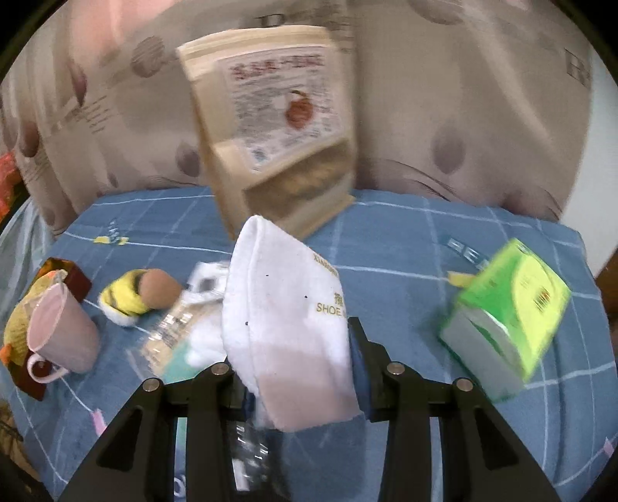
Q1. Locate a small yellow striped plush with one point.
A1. (124, 295)

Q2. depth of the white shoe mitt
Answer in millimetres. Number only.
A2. 91

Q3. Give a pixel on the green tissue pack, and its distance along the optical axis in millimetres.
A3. (510, 317), 120mm

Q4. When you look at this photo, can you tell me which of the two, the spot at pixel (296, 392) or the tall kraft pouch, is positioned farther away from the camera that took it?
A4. tall kraft pouch

